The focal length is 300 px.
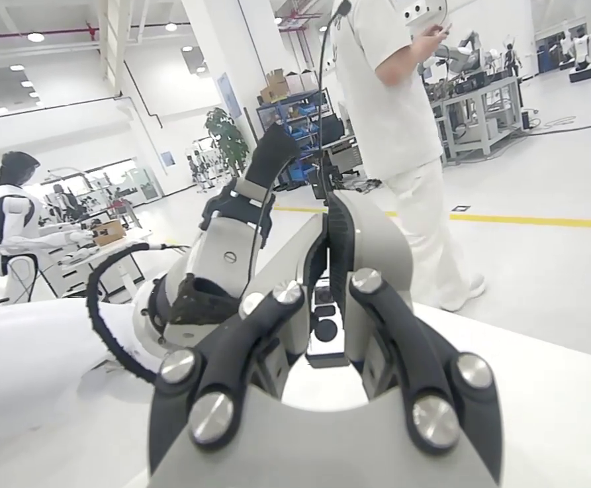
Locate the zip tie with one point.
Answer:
(320,89)

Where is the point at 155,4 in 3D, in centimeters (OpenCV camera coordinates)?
(-259.5, -450.2, 531.8)

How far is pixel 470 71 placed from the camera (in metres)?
3.120

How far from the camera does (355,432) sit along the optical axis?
0.061 meters

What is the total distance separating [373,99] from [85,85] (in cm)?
709.6

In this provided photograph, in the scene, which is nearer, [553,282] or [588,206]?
[553,282]

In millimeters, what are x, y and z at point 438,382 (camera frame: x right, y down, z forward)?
(31, 29, 64)

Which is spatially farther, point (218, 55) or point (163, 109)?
point (163, 109)

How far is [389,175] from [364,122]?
0.802ft

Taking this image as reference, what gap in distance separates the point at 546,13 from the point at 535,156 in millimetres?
3563

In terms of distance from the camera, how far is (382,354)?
0.256ft

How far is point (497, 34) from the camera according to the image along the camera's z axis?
14.237ft

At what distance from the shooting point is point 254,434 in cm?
6.3

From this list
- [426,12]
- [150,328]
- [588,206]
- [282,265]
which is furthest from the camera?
[426,12]

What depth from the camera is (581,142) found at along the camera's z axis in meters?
2.577

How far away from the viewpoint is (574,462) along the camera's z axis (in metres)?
0.263

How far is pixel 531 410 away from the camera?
31.1cm

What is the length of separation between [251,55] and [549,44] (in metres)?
5.037
